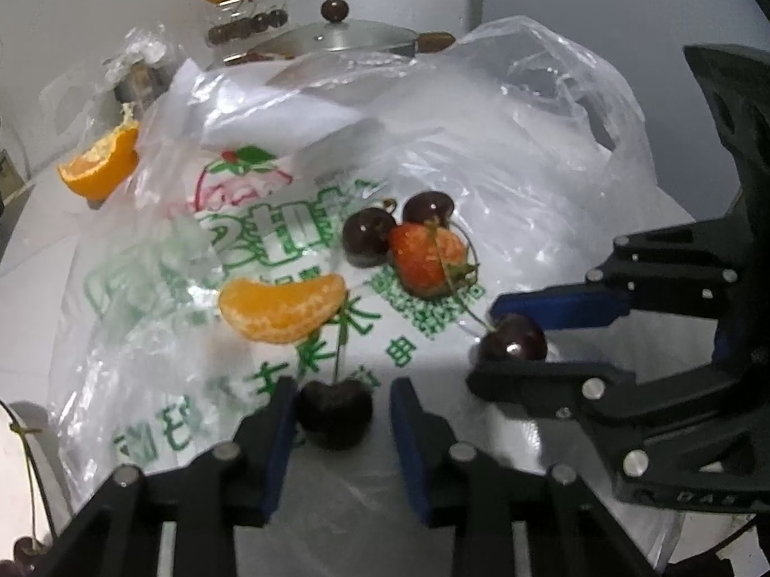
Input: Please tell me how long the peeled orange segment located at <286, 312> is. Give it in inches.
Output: 2.0 inches
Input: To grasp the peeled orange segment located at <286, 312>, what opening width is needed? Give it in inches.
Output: 1.0 inches
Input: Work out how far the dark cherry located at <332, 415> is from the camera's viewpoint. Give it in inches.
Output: 4.2 inches
